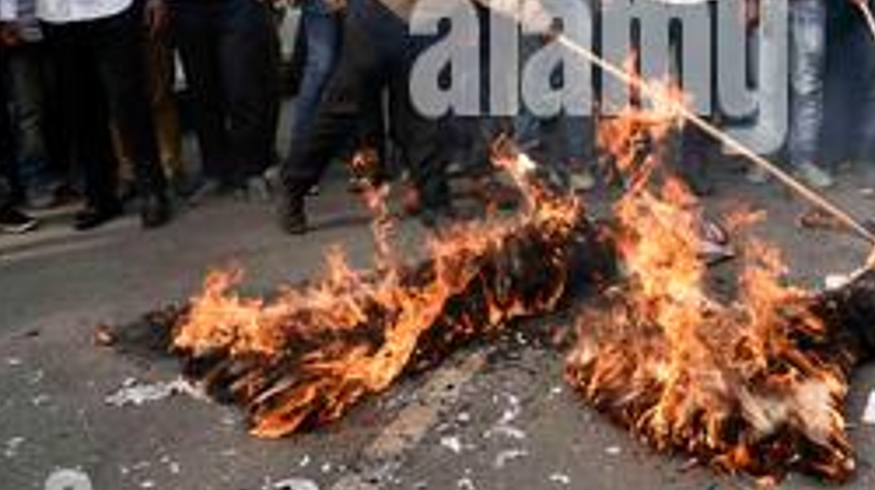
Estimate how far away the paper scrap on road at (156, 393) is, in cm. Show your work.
Edge pixels: (106, 397), (205, 392)
True span ≈ 32.7 cm
Apparent span = √((205 - 106)² + (397 - 392)²) = 99 px
Focal length ≈ 1230 px
Depth = focal length · true span / apparent span = 1230 · 32.7 / 99 = 406.3 cm
